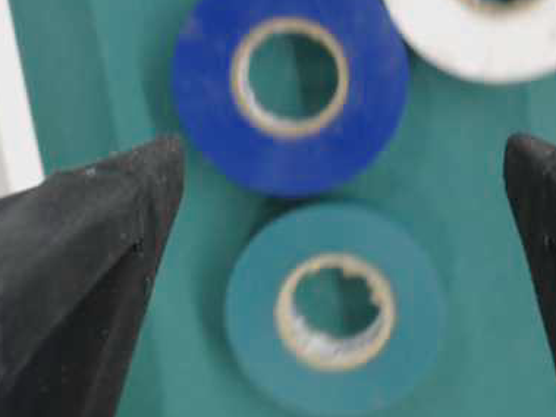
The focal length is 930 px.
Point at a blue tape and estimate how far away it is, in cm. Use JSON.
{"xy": [305, 165], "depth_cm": 29.6}
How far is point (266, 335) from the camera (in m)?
0.302
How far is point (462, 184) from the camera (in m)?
0.313
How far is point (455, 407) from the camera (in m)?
0.320
